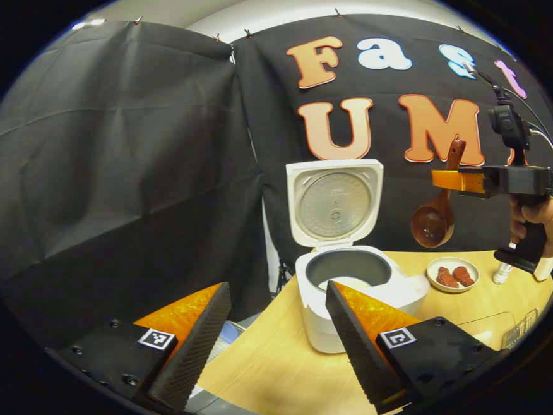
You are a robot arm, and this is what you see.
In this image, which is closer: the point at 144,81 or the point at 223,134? The point at 144,81
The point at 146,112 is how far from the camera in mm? 506 mm
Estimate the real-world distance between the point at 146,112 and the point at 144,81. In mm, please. 164 mm
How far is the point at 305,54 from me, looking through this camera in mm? 714 mm
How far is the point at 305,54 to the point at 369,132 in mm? 564 mm
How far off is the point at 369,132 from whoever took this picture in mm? 703 mm
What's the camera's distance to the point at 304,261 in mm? 500 mm
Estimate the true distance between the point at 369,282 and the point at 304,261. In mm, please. 198 mm
